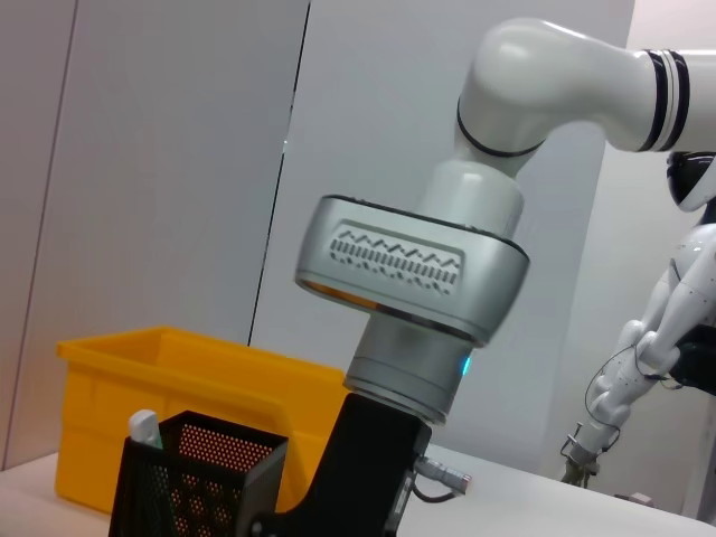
Depth estimate for the pen holder at pixel [200, 480], please. [cm]
36.1 cm

Which one is farther, camera-wise: the white-capped stick at pixel [145, 427] or the spot at [116, 405]?
the spot at [116, 405]

I'd like the distance from the camera to the spot at [251, 507]. [cm]
37.3 cm

What's the range from the camera to the spot at [411, 63], in cm?
87.1 cm

Which of the spot at [251, 257] or the spot at [68, 150] is the shorter distance from the camera?
the spot at [68, 150]

